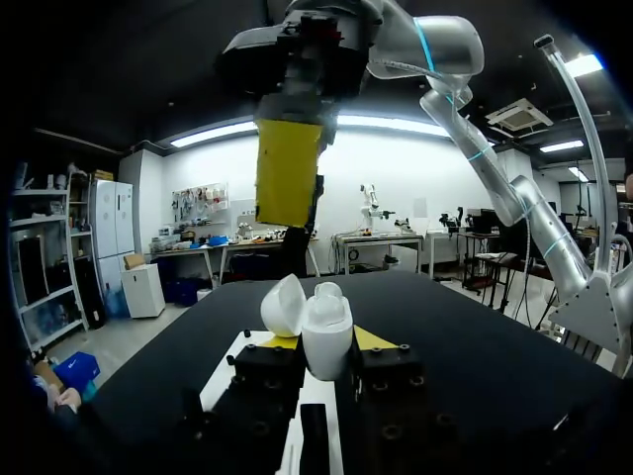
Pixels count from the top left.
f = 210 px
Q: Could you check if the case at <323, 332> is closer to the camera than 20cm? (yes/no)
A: Yes.
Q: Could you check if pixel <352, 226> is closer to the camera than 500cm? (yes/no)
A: Yes.
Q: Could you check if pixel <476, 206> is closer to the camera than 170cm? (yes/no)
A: No.
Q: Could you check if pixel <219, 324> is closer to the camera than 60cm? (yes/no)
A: Yes.
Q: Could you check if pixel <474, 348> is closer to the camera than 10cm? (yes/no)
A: No.
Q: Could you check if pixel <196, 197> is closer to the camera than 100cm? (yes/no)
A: No.
